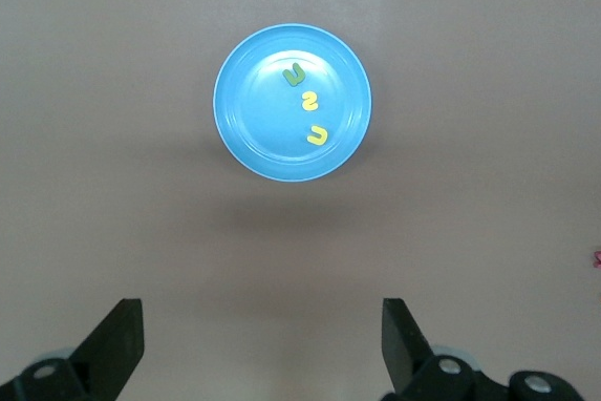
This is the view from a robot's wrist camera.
Input: Along the gripper's forward direction, how far do the fingertips have left to the blue plate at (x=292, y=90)?
(A) 0.26 m
(B) 0.19 m
(C) 0.37 m
Output: (C) 0.37 m
Input: Seen from my wrist camera, is the blue plate above or below my line, and how far?
(A) up by 0.11 m
(B) down by 0.11 m
Output: (A) up by 0.11 m
Input: which way to nudge the arm for the blue plate, left or right
(A) right
(B) left
Output: (A) right
